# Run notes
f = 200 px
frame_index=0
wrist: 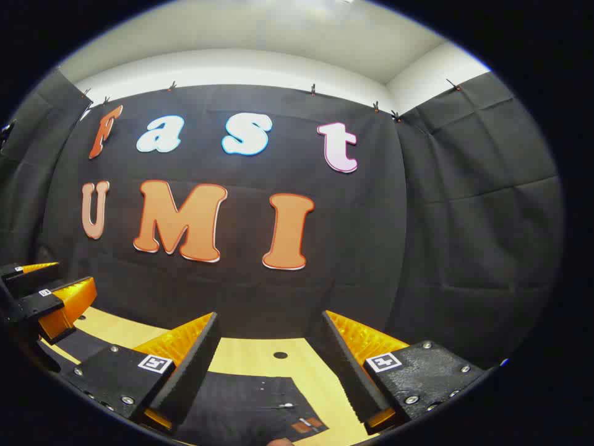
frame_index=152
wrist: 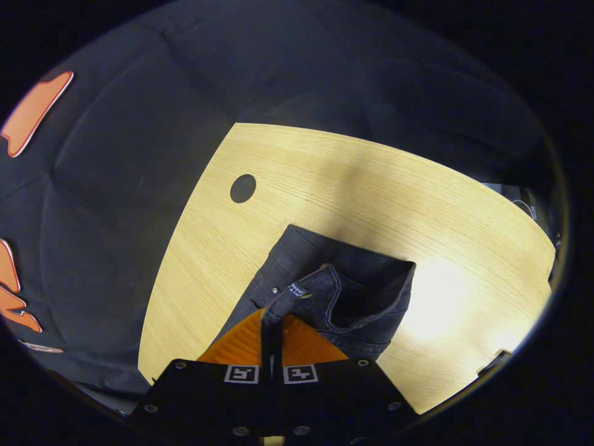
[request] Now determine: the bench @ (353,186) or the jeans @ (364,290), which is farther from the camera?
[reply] the bench
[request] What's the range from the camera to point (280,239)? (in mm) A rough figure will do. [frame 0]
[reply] 683 mm
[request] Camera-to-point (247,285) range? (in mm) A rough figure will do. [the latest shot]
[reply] 252 mm
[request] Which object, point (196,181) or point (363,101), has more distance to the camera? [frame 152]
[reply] point (363,101)
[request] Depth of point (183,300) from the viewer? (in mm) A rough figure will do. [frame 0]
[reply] 584 mm
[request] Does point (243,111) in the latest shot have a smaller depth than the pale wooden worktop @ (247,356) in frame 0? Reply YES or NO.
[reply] YES
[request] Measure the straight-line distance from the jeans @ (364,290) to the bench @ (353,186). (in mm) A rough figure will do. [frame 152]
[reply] 133 mm
